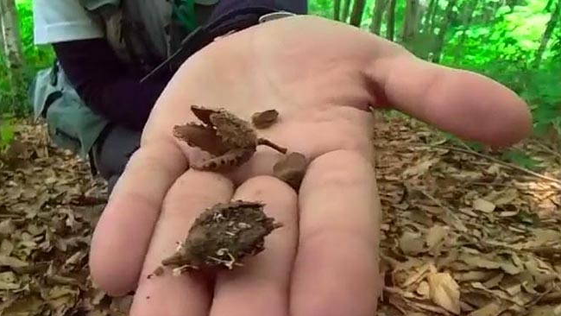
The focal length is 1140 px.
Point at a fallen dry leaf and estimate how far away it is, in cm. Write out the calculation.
Location: (444, 291)
Edge pixels: (433, 273), (458, 313)
Size in pixels = sqrt((458 - 433)^2 + (313 - 273)^2) = 47 px
Real size ≈ 6.0 cm
Depth = focal length * real size / size in pixels = 1140 * 6.0 / 47 = 145.5 cm
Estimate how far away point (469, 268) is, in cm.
149.0
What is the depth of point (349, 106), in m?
1.040
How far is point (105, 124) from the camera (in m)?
1.450
